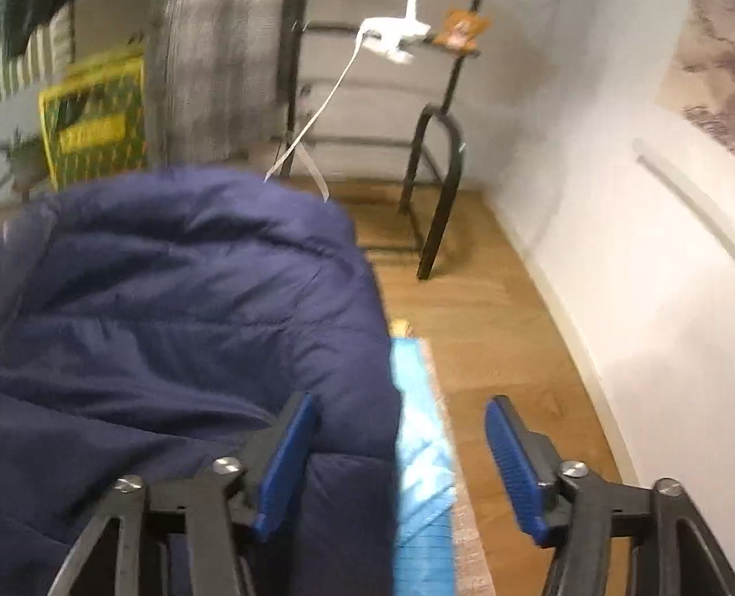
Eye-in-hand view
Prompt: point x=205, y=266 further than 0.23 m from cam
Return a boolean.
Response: False

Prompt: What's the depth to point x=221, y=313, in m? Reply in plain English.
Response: Around 0.150 m.

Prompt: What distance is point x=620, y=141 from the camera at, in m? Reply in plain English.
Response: Looks like 0.582 m.

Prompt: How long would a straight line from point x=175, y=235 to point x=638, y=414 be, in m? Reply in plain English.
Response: The distance is about 0.819 m.

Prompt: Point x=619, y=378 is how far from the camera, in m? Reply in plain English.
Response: The depth is 0.620 m.

